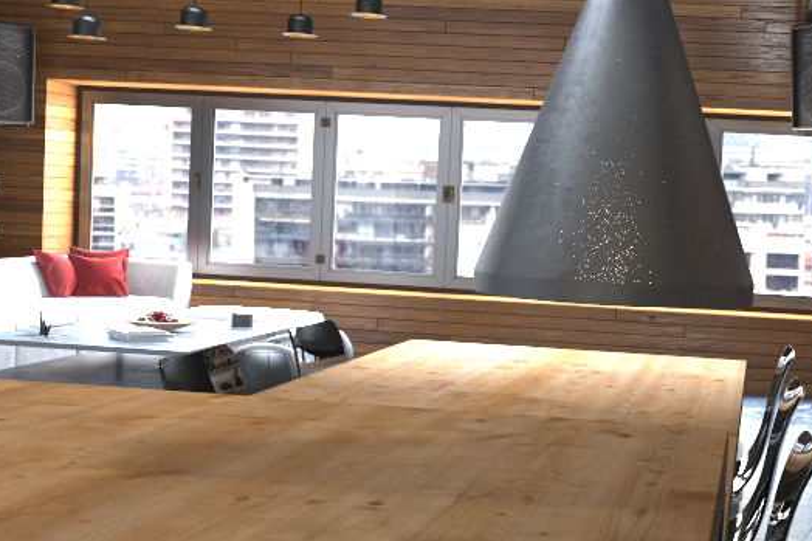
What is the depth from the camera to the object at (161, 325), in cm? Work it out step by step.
Edge pixels: (130, 319), (188, 327)
Real size parallel to the image plane ≈ 31.8 cm
Size in pixels = √((188 - 130)² + (327 - 319)²) = 59 px
Focal length ≈ 1370 px
Depth = focal length · real size / size in pixels = 1370 · 31.8 / 59 = 738.4 cm
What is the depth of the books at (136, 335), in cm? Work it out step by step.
Edge pixels: (108, 333), (173, 334)
Real size parallel to the image plane ≈ 33.7 cm
Size in pixels = √((173 - 108)² + (334 - 333)²) = 65 px
Depth = focal length · real size / size in pixels = 1370 · 33.7 / 65 = 710.3 cm
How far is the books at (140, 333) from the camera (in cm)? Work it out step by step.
Edge pixels: (109, 334), (172, 334)
Real size parallel to the image plane ≈ 32.4 cm
Size in pixels = 172 - 109 = 63 px
Depth = focal length · real size / size in pixels = 1370 · 32.4 / 63 = 704.6 cm
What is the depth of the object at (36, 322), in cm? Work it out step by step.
Edge pixels: (17, 324), (76, 325)
Real size parallel to the image plane ≈ 29.6 cm
Size in pixels = √((76 - 17)² + (325 - 324)²) = 59 px
Depth = focal length · real size / size in pixels = 1370 · 29.6 / 59 = 687.3 cm
